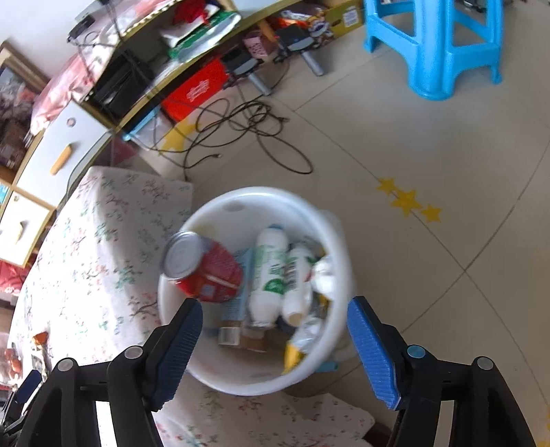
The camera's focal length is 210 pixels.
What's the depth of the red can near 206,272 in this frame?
Depth: 19.5 centimeters.

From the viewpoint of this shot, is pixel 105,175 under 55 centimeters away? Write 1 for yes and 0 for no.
1

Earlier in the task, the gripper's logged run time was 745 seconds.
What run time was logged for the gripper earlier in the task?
745 seconds

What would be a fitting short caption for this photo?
Gripper over a white bucket of containers

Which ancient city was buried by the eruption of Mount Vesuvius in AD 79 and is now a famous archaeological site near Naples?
The city was Pompeii.

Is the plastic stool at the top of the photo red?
No, the stool is blue.

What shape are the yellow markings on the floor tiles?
The yellow markings are shaped like stars.

